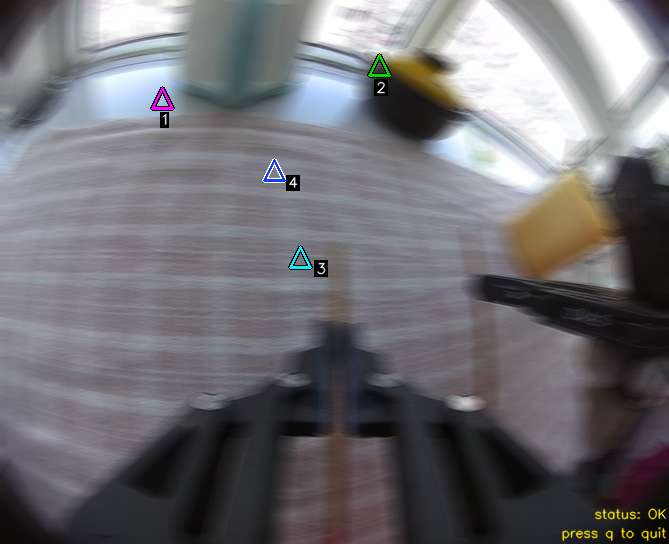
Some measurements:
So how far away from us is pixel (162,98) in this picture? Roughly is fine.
205 millimetres
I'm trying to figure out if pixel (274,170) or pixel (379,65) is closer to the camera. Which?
Pixel (274,170)
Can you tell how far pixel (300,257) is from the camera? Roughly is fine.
179 millimetres
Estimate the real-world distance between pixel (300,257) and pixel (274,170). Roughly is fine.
84 millimetres
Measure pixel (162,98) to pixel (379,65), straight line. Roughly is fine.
266 millimetres
